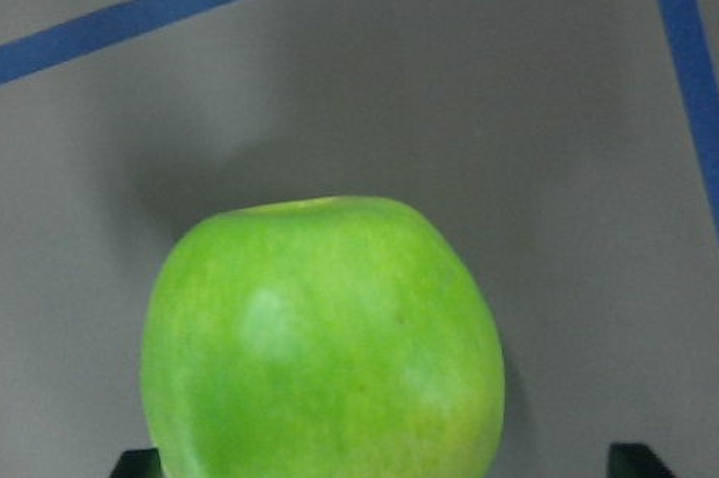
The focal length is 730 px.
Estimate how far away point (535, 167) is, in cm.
20.2
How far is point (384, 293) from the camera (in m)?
0.14
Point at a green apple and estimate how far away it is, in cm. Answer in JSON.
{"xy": [324, 370], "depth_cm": 13.4}
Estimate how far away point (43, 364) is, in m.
0.21
